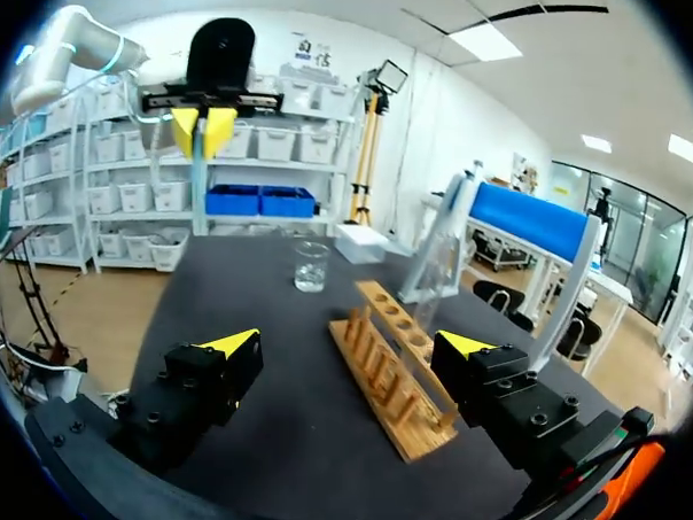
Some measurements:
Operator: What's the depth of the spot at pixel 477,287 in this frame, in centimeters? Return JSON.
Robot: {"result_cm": 114.0}
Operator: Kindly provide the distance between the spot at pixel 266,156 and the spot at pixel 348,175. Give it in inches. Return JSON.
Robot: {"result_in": 26.1}
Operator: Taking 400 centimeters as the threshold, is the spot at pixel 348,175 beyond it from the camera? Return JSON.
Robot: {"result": false}
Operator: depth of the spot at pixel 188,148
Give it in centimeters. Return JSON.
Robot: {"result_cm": 11.9}
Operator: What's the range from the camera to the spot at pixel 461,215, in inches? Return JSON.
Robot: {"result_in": 14.7}
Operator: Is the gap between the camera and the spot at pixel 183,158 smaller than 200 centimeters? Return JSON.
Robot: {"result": true}
